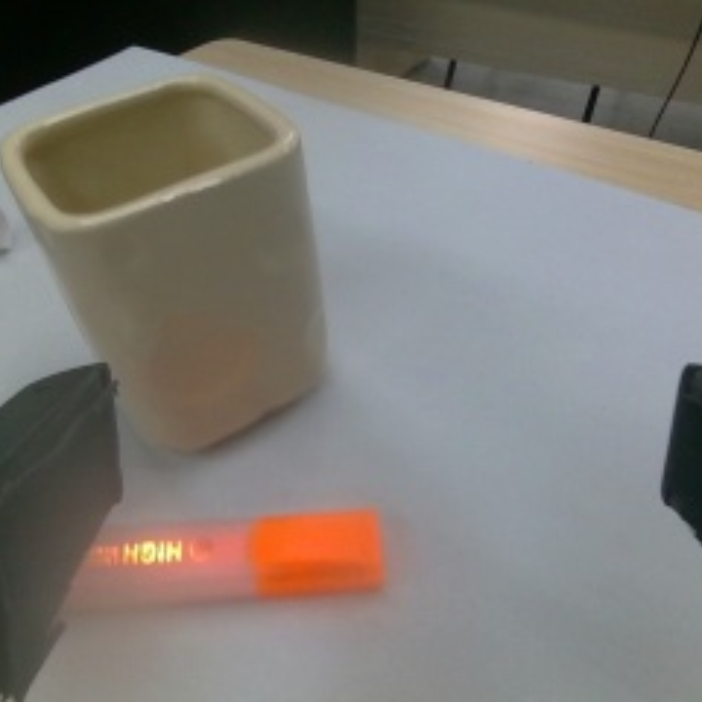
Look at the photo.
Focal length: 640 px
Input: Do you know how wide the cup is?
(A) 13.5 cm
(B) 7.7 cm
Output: (B)
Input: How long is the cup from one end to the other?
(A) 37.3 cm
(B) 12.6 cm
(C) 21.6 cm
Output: (B)
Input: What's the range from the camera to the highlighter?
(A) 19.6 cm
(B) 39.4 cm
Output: (A)
